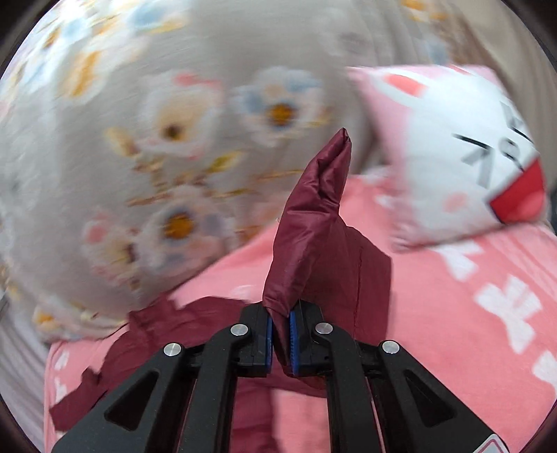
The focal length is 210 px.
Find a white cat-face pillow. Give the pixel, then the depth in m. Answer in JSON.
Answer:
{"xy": [452, 146], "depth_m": 0.210}

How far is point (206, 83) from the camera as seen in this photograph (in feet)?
0.923

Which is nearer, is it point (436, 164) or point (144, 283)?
point (436, 164)

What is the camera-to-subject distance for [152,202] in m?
0.343

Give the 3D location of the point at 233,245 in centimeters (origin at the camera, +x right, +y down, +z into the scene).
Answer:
(-10.8, 2.8, 49.4)

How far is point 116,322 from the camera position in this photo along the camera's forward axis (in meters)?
0.477

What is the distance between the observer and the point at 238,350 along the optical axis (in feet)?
0.227

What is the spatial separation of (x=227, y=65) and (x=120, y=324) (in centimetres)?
71.1

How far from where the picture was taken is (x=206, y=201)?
0.404m

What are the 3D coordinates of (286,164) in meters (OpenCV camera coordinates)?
(0.013, -0.136, 0.415)

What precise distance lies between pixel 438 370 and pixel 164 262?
51.0 cm

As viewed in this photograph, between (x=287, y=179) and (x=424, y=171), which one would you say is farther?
(x=287, y=179)

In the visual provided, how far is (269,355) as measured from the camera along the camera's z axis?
0.068 meters

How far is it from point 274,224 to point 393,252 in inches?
10.55

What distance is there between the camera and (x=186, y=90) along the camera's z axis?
275 millimetres

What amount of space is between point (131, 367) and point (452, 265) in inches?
24.68

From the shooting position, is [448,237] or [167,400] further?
[448,237]

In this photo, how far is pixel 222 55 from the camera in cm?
26.1
